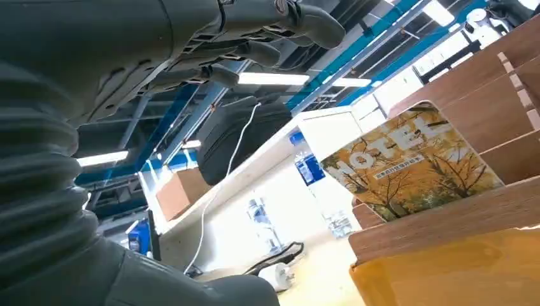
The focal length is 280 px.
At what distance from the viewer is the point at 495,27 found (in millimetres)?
1408

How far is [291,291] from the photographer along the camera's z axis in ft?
1.15

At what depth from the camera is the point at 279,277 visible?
0.36m

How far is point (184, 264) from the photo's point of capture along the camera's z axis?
1.17 metres
